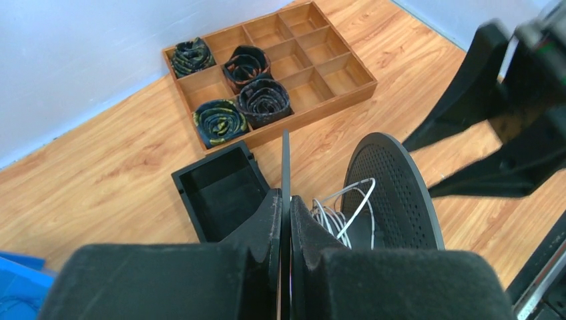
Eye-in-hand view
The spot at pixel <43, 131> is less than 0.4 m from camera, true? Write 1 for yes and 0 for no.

0

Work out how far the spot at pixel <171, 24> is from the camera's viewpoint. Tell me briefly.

The camera is 0.547 m from the spot at pixel <171, 24>.

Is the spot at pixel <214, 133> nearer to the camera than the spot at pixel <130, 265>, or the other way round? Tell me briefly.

The spot at pixel <130, 265> is nearer the lens.

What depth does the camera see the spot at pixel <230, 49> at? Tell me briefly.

I'd say 0.631 m.

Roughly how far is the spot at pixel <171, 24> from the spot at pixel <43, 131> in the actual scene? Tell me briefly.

My estimate is 0.311 m.

